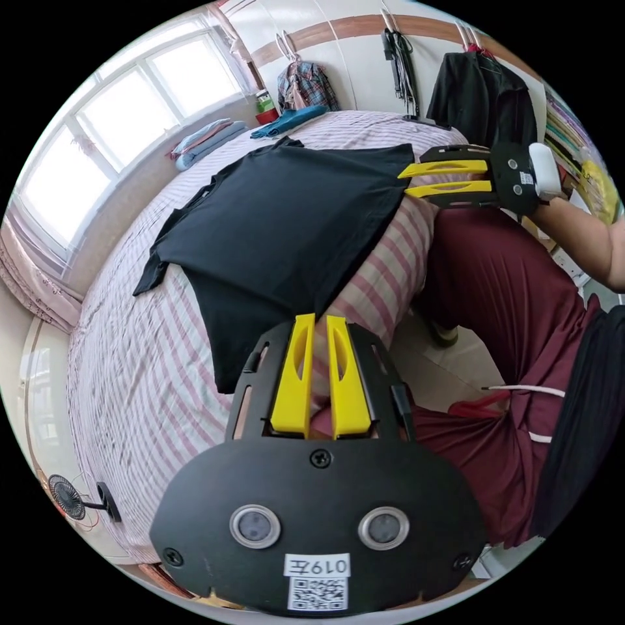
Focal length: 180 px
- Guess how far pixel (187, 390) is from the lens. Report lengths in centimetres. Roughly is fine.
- 31cm.
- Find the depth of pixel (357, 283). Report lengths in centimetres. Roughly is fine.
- That's 30cm.
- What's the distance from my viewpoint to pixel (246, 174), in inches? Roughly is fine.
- The depth is 24in.
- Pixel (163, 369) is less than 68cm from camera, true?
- Yes.
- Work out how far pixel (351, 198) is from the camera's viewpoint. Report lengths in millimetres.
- That's 356mm.
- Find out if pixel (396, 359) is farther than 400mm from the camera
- Yes.
